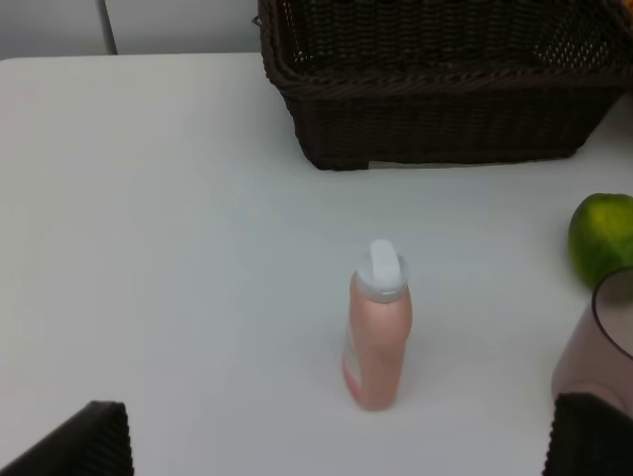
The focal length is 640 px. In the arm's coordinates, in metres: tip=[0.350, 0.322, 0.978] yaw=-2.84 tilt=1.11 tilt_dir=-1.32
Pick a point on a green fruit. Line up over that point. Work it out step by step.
Green fruit: at (613, 228)
Where the gripper would land: below the picture
Gap right in the picture ≈ 0.213 m
Gap up in the picture ≈ 0.240 m
Picture right, in the arm's axes = (cos(yaw), sin(yaw)) = (cos(-2.84), sin(-2.84)) = (-0.955, -0.297)
Picture up, in the arm's axes = (-sin(yaw), cos(yaw)) = (0.297, -0.955)
Move = gap right * picture right + gap up * picture up = 0.213 * (-0.955, -0.297) + 0.240 * (0.297, -0.955) = (-0.132, -0.292) m
New position = tip + move = (0.350, 0.322) + (-0.132, -0.292) = (0.218, 0.030) m
Distance to move = sqrt((-0.132)^2 + (-0.292)^2) = 0.320 m
Lined up already (within 0.02 m)? 0.320 >= 0.02, so no
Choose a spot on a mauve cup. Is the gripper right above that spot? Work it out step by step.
Mauve cup: at (609, 360)
Where the gripper would land: below the picture
Gap right in the picture ≈ 0.161 m
Gap up in the picture ≈ 0.118 m
Picture right, in the arm's axes = (cos(yaw), sin(yaw)) = (cos(-2.84), sin(-2.84)) = (-0.955, -0.297)
Picture up, in the arm's axes = (-sin(yaw), cos(yaw)) = (0.297, -0.955)
Move = gap right * picture right + gap up * picture up = 0.161 * (-0.955, -0.297) + 0.118 * (0.297, -0.955) = (-0.119, -0.161) m
New position = tip + move = (0.350, 0.322) + (-0.119, -0.161) = (0.231, 0.161) m
Distance to move = sqrt((-0.119)^2 + (-0.161)^2) = 0.200 m
Lined up (within 0.02 m)? 0.200 >= 0.02, so no
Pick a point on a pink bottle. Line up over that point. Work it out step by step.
Pink bottle: at (378, 330)
Where the gripper would land: below the picture
Gap right in the picture ≈ 0.044 m
Gap up in the picture ≈ 0.135 m
Picture right, in the arm's axes = (cos(yaw), sin(yaw)) = (cos(-2.84), sin(-2.84)) = (-0.955, -0.297)
Picture up, in the arm's axes = (-sin(yaw), cos(yaw)) = (0.297, -0.955)
Move = gap right * picture right + gap up * picture up = 0.044 * (-0.955, -0.297) + 0.135 * (0.297, -0.955) = (-0.002, -0.142) m
New position = tip + move = (0.350, 0.322) + (-0.002, -0.142) = (0.348, 0.180) m
Distance to move = sqrt((-0.002)^2 + (-0.142)^2) = 0.142 m
Lined up already (within 0.02 m)? 0.142 >= 0.02, so no
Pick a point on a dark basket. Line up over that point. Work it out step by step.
Dark basket: at (384, 80)
Where the gripper would land: below the picture
Gap right in the picture ≈ 0.057 m
Gap up in the picture ≈ 0.329 m
Picture right, in the arm's axes = (cos(yaw), sin(yaw)) = (cos(-2.84), sin(-2.84)) = (-0.955, -0.297)
Picture up, in the arm's axes = (-sin(yaw), cos(yaw)) = (0.297, -0.955)
Move = gap right * picture right + gap up * picture up = 0.057 * (-0.955, -0.297) + 0.329 * (0.297, -0.955) = (0.043, -0.331) m
New position = tip + move = (0.350, 0.322) + (0.043, -0.331) = (0.393, -0.009) m
Distance to move = sqrt(0.043^2 + (-0.331)^2) = 0.334 m
Lined up already (within 0.02 m)? 0.334 >= 0.02, so no
